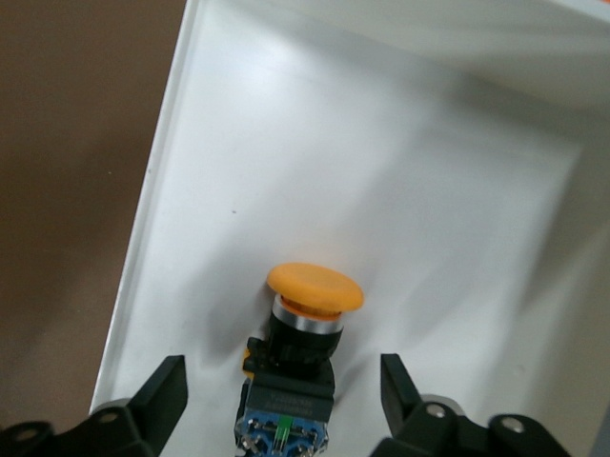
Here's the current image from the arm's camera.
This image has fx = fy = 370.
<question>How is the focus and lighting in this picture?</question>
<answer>Slightly soft focus, with soft shadows and glare.</answer>
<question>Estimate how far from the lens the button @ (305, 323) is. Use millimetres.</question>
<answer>133</answer>
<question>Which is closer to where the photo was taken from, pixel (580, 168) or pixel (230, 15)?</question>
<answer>pixel (230, 15)</answer>
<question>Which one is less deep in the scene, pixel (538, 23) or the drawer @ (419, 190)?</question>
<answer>pixel (538, 23)</answer>
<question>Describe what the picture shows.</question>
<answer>A push button with an orange cap is in a white tray on a brown surface, with black gripper fingers at the bottom of the view.</answer>
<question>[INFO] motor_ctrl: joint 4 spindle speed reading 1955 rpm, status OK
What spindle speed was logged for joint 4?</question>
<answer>The logged spindle speed was 1955 rpm.</answer>
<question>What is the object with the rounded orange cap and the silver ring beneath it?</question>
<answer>It is a mushroom-head push button switch.</answer>
